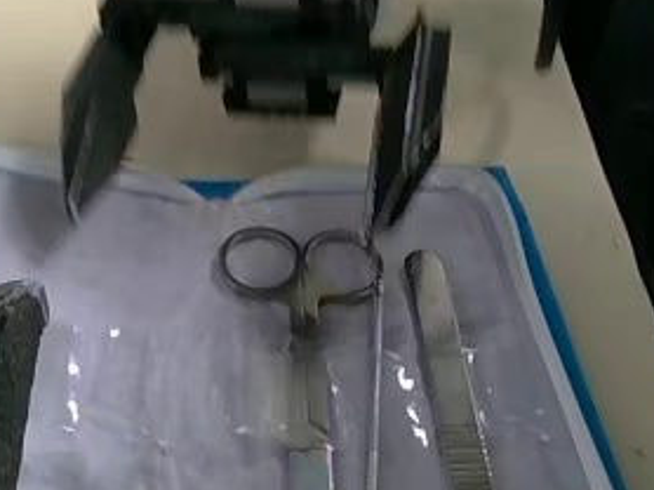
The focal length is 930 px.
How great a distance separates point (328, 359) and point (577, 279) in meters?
0.079

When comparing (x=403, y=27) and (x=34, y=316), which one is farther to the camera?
(x=403, y=27)

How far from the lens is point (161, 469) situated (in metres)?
0.206

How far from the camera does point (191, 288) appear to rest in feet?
0.812

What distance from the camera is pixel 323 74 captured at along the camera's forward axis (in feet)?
0.907

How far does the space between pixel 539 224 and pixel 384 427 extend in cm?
9.3

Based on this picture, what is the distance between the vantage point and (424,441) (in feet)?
0.713

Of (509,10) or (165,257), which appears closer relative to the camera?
(165,257)

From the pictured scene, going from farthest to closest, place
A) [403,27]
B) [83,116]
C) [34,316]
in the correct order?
[403,27] → [83,116] → [34,316]

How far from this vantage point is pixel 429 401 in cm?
22.5

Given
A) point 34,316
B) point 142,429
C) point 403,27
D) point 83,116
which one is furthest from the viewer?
point 403,27

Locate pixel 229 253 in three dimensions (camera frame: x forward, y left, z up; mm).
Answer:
(258, 28, -2)

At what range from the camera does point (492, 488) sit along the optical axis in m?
0.208

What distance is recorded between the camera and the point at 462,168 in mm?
288

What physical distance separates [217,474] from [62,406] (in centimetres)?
4.1

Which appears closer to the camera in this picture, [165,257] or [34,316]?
[34,316]

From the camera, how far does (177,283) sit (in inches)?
9.79

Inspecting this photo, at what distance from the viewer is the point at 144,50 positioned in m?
0.276

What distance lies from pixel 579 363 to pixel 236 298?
9.1 centimetres

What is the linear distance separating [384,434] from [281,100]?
0.387ft

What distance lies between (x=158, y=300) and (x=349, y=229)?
0.195ft

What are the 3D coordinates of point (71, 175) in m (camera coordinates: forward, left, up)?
(0.242, 0.068, 0.019)

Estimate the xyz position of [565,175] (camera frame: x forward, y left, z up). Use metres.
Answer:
(0.297, -0.075, 0.022)
